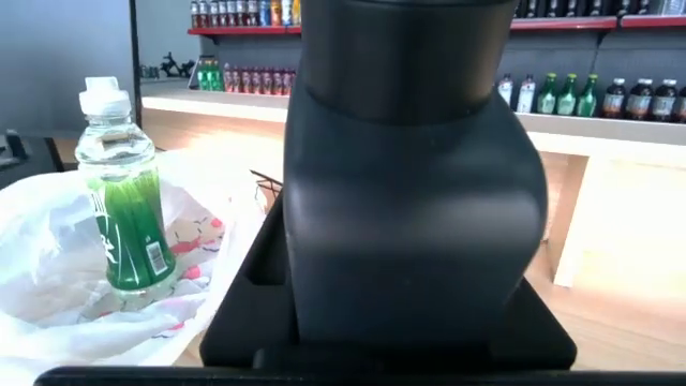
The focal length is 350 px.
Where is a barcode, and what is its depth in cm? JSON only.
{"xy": [155, 256], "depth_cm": 38.4}
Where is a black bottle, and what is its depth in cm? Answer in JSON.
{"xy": [666, 92], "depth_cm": 138.2}
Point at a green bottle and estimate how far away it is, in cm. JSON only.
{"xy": [586, 98], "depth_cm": 154.1}
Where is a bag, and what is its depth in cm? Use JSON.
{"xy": [44, 291], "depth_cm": 35.5}
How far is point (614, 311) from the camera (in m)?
0.371
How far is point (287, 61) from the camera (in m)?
2.142
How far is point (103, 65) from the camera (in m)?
0.633
